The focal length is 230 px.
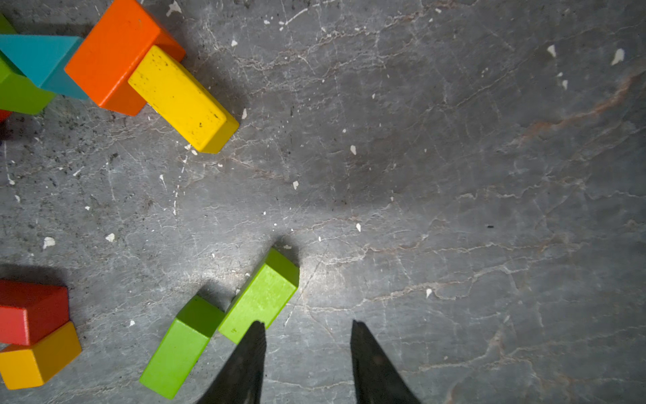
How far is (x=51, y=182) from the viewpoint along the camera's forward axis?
0.581 feet

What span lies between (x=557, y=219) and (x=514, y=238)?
0.114 feet

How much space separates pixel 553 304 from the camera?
0.625 ft

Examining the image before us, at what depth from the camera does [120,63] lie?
136mm

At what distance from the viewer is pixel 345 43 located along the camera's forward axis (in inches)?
6.32

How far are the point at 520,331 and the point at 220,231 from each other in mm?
266

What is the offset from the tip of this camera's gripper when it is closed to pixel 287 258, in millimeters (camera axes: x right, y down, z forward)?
(-21, -8, 90)

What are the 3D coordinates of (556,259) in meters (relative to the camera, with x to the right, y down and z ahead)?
(0.199, 0.043, 0.185)

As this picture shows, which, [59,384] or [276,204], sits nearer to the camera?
[276,204]

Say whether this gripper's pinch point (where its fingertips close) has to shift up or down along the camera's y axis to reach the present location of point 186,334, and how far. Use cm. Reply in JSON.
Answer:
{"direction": "down", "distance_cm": 3.8}

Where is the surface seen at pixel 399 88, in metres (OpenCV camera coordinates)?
(0.064, -0.077, 0.165)

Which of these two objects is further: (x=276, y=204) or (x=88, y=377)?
(x=88, y=377)

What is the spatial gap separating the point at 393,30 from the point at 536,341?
26.6 centimetres

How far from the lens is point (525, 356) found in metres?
0.198

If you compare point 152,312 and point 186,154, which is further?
point 152,312

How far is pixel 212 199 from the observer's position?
17.8 centimetres

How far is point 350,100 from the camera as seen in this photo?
6.56 inches

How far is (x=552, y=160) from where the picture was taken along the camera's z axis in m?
0.173

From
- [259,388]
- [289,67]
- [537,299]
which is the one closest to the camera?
[259,388]

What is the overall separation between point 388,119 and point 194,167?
0.151 m

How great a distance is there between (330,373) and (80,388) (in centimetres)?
22.8

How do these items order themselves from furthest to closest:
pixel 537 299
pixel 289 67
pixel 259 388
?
pixel 537 299, pixel 289 67, pixel 259 388

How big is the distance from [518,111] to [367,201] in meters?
0.126

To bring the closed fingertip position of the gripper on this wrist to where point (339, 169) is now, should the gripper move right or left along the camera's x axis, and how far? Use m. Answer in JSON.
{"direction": "right", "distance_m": 0.020}

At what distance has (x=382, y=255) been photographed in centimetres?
18.5

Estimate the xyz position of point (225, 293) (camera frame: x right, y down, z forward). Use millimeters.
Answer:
(-74, 71, 191)

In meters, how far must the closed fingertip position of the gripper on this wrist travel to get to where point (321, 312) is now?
0.105
